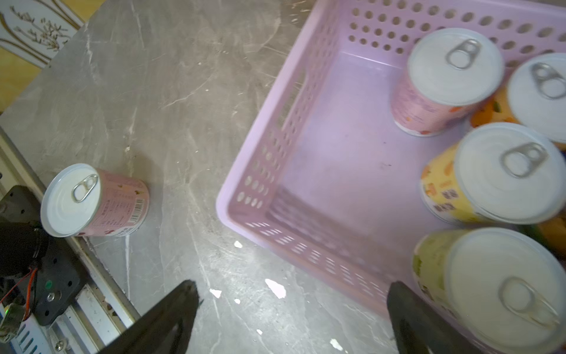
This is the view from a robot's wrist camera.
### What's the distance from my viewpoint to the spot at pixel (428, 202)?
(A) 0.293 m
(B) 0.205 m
(B)

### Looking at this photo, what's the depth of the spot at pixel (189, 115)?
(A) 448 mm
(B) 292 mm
(B)

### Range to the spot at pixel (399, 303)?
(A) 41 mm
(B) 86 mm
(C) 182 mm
(B)

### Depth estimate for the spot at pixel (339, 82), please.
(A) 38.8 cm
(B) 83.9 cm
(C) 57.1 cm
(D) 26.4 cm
(D)

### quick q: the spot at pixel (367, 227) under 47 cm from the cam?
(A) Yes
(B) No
(A)

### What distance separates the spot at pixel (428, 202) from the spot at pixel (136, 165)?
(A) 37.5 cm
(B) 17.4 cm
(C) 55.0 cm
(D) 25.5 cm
(A)

